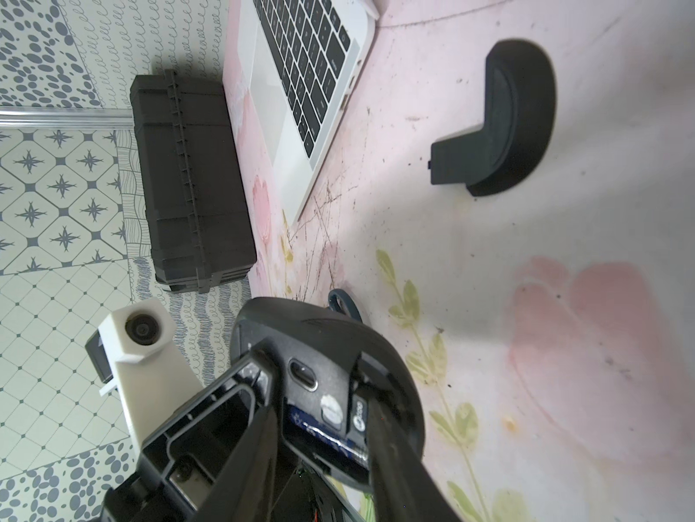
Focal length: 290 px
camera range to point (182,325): 65.4 centimeters
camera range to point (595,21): 9.7 centimeters
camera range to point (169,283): 51.8 centimeters
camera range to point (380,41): 17.8 centimeters
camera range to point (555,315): 12.1 centimeters
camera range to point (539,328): 12.7 centimeters
